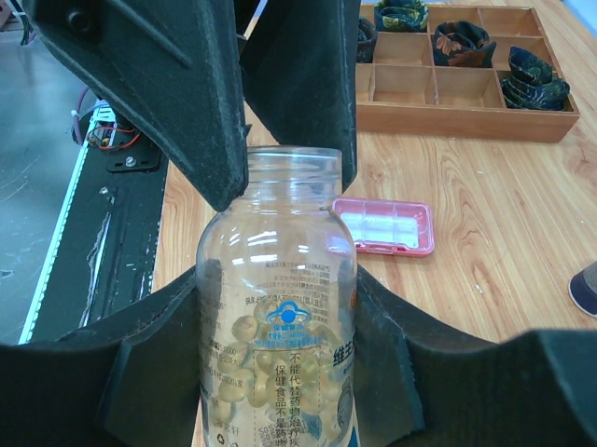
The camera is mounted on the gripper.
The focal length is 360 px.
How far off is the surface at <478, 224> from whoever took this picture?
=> 42 centimetres
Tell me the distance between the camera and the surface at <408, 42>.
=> 56 centimetres
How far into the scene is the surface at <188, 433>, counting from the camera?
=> 11 centimetres
